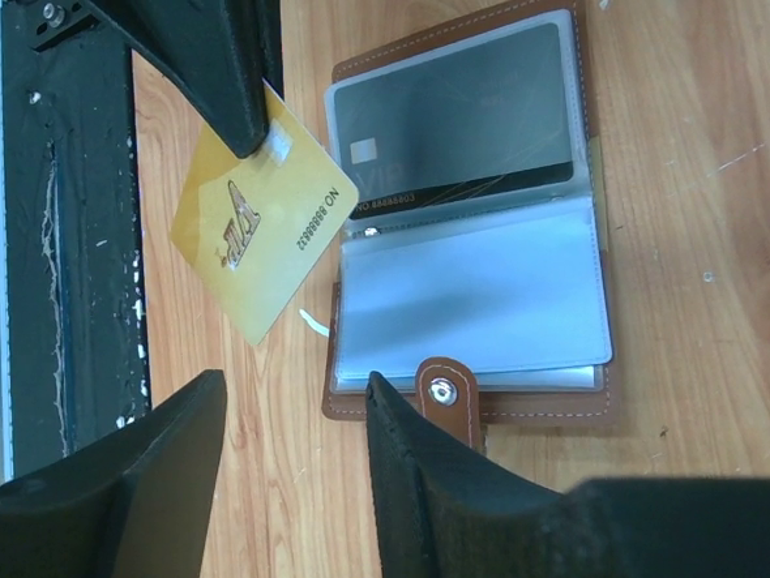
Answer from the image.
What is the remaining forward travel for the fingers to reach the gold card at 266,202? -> ~1.7 in.
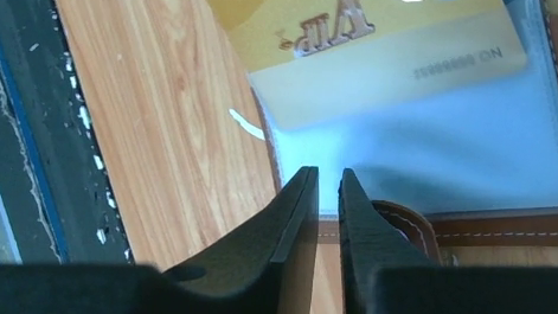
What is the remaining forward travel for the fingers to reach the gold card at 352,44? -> ~1.0 in.
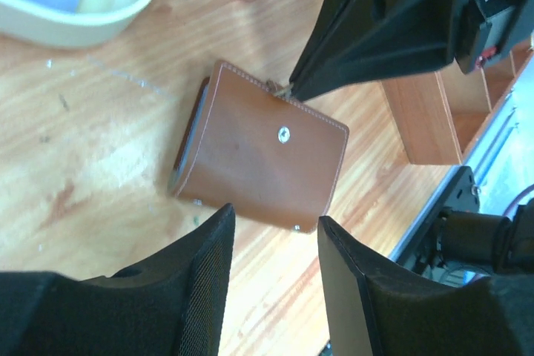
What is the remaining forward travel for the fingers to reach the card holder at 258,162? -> ~1.8 in.
